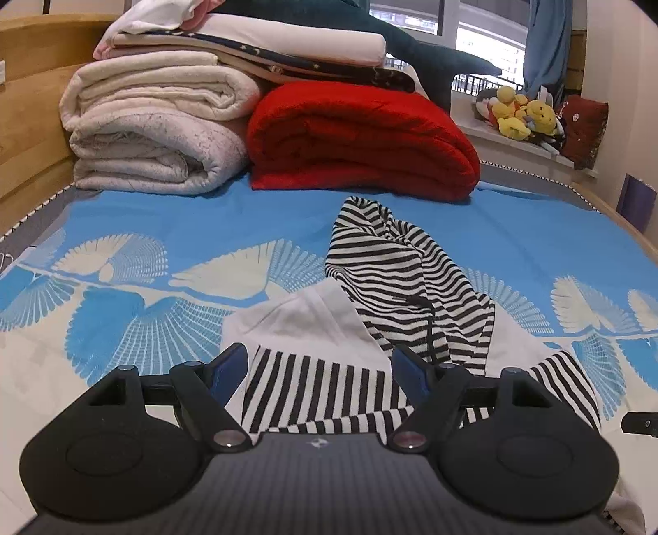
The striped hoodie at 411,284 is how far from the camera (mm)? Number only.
415

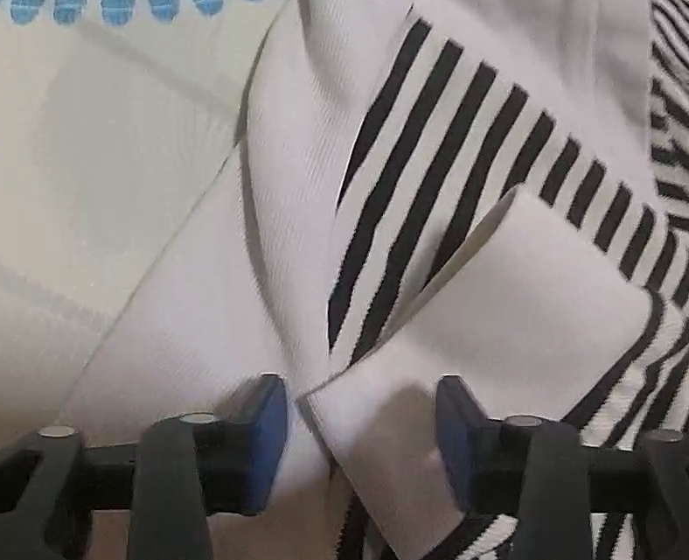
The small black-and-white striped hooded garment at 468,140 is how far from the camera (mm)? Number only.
230

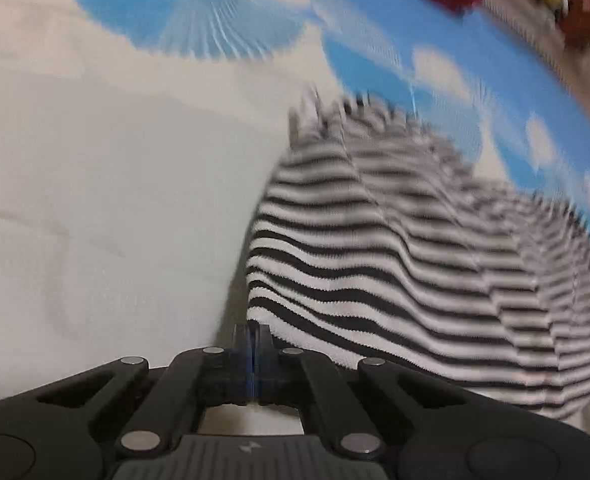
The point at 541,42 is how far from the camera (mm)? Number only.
1216

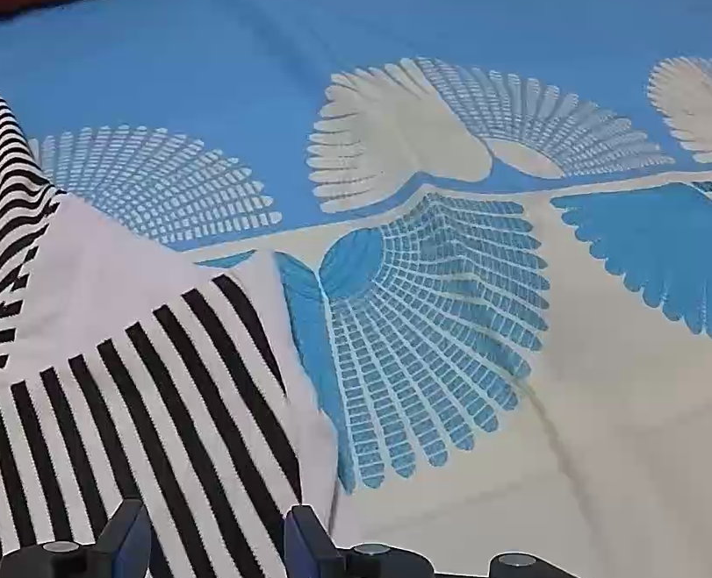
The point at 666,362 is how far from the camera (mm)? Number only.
317

